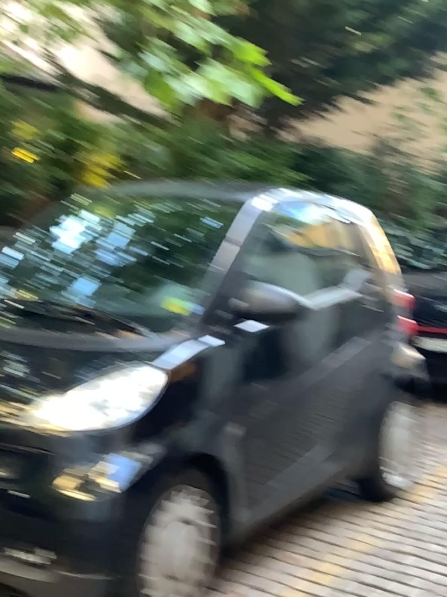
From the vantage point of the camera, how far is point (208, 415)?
126 inches

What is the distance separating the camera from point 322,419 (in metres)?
3.98

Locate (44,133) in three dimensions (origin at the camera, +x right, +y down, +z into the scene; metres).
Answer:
(-1.02, -0.94, 4.90)

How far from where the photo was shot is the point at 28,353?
113 inches

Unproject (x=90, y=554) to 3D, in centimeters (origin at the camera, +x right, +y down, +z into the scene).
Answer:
(-40, 77, 262)

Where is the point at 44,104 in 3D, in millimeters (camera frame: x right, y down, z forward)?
(-1005, -1095, 4842)

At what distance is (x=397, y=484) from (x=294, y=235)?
1361 millimetres

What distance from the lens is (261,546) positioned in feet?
11.8

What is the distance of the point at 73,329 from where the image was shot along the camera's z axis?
296 centimetres

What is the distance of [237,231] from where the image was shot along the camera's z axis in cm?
357

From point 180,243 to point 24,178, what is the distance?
0.99 metres

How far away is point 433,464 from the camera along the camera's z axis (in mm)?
4782

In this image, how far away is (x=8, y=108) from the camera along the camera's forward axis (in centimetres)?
456

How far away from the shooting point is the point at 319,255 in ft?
13.8

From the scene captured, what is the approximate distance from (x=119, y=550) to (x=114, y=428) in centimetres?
38
